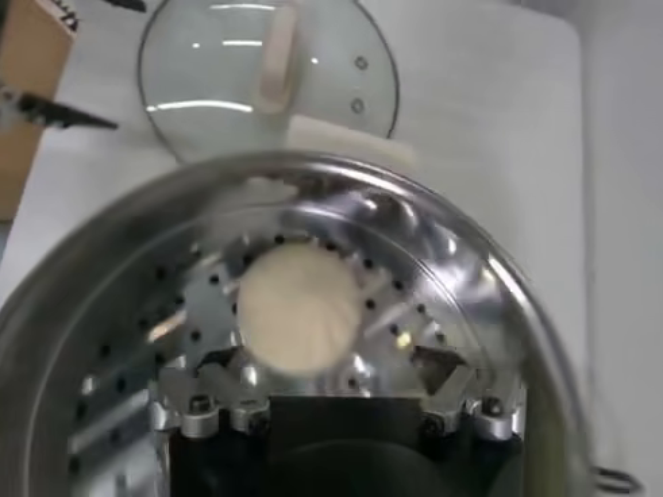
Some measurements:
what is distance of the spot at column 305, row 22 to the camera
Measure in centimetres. 52.7cm
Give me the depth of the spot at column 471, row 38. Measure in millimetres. 584mm
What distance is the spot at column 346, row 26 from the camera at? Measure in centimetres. 54.0cm
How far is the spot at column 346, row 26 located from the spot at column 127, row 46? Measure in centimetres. 25.5cm
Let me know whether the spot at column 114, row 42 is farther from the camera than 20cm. Yes
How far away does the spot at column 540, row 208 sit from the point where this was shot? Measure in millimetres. 546mm
